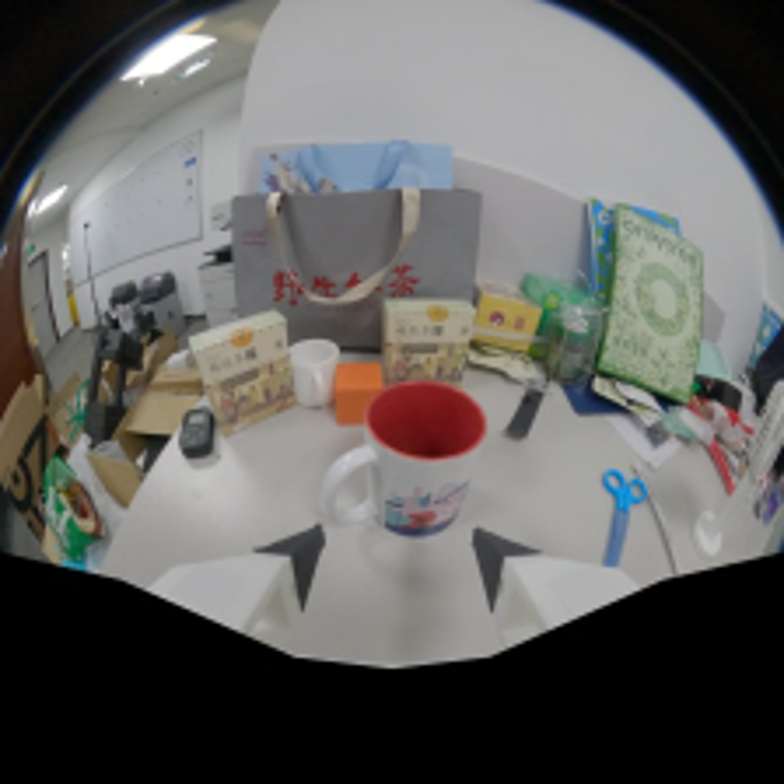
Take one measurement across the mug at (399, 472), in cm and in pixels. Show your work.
True size ≈ 11.4 cm
Endpoints: (383, 525), (428, 381)
Size in pixels = √((428 − 383)² + (525 − 381)²) = 151 px
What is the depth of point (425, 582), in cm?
18.9
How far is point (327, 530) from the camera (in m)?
0.223
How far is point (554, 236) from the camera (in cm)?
39.7
